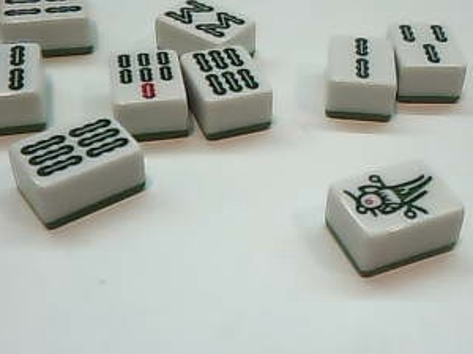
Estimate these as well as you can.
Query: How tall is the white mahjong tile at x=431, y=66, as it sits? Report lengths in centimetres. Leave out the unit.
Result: 2.2
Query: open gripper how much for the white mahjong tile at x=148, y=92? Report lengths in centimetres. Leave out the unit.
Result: 3.2
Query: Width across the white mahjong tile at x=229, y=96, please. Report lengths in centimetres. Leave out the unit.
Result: 3.8
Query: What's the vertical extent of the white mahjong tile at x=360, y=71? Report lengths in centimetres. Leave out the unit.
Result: 2.2
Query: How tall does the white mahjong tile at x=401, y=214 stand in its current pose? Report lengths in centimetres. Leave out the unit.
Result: 2.3
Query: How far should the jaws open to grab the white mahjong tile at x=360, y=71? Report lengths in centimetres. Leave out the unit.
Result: 3.2
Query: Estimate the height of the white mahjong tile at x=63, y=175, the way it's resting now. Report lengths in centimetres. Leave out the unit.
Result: 2.3
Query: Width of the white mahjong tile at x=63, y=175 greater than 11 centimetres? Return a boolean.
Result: False
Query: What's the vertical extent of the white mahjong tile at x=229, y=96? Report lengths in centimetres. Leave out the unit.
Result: 2.3
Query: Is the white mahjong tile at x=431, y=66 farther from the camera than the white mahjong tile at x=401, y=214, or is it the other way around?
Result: white mahjong tile at x=431, y=66
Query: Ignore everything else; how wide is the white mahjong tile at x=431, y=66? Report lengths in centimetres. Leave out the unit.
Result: 3.4
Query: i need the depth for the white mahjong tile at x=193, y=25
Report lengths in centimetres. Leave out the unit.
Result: 37.3
